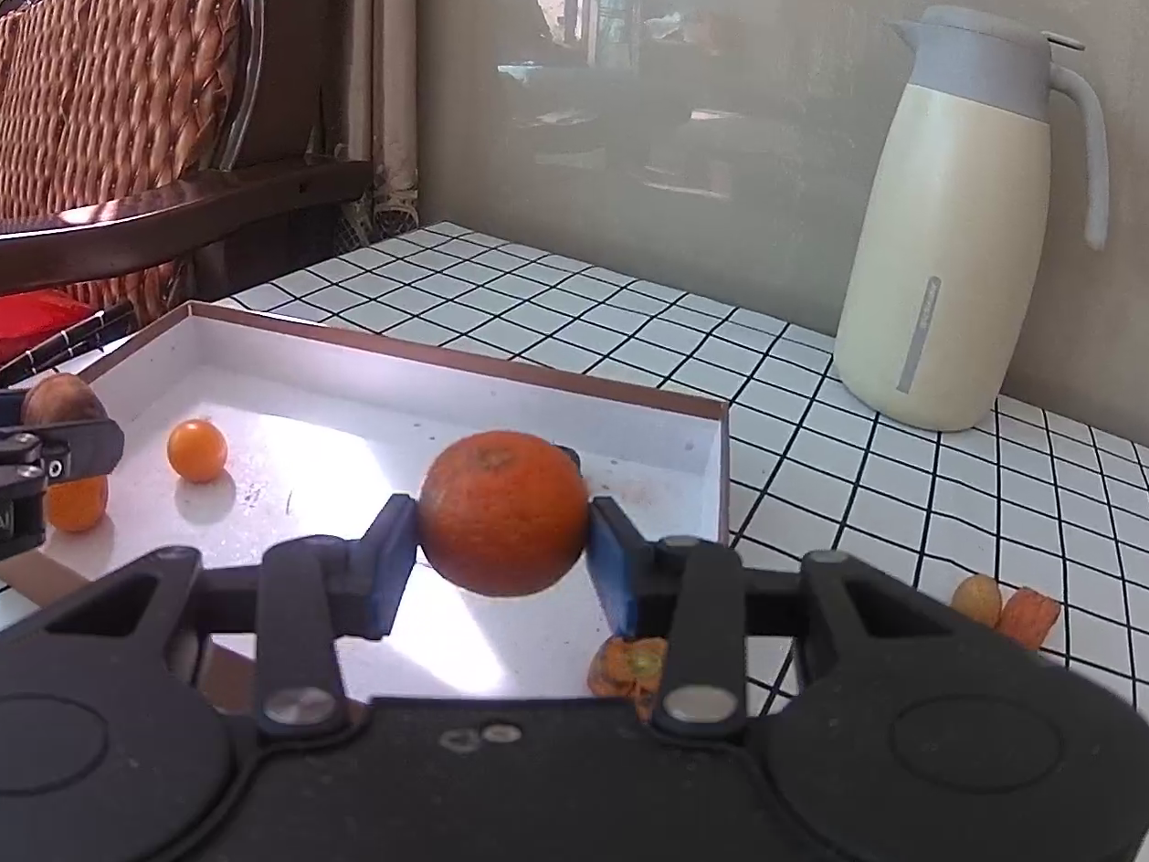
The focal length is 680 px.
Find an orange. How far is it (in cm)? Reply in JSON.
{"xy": [504, 513], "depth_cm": 12.8}
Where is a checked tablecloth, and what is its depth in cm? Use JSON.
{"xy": [932, 488], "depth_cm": 33.7}
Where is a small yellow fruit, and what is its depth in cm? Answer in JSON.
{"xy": [979, 598], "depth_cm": 23.2}
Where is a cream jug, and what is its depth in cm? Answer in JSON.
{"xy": [968, 233], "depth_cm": 33.4}
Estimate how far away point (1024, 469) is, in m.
0.347
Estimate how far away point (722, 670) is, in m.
0.061
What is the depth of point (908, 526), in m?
0.309
